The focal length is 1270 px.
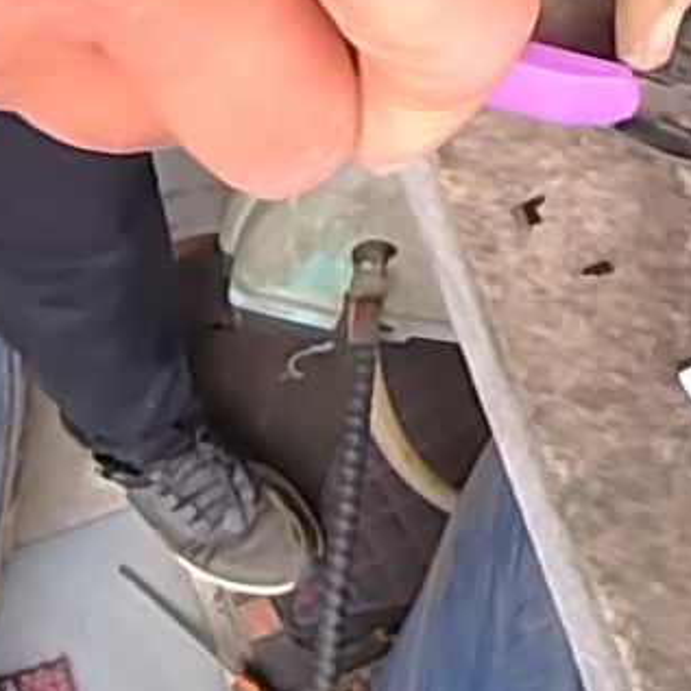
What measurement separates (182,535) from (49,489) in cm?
15.6

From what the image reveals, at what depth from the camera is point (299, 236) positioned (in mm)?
1018

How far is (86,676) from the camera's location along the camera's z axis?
109.4 centimetres

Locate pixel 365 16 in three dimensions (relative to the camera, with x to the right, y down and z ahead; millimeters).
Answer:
(2, -41, 165)

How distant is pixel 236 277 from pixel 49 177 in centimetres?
40.2

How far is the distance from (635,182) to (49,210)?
54.0cm

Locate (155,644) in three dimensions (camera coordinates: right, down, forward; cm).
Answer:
(-17.1, 26.9, 111.9)

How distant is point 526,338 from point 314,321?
91.1 centimetres

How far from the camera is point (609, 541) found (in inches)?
7.33

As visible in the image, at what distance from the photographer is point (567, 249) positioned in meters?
0.206

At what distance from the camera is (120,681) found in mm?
1096

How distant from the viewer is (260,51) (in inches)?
6.78

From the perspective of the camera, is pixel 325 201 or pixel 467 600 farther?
pixel 325 201

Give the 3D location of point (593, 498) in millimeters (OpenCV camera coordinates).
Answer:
(37, 23, 190)

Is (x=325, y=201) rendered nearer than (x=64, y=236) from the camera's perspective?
No

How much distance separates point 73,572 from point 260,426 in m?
0.221

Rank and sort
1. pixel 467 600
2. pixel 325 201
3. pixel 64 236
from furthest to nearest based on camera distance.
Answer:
1. pixel 325 201
2. pixel 64 236
3. pixel 467 600

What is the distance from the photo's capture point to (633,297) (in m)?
0.203

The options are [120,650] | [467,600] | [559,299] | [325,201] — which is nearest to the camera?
[559,299]

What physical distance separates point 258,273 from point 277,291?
0.074ft

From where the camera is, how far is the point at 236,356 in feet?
4.009

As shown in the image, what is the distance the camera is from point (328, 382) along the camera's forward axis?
124.8cm
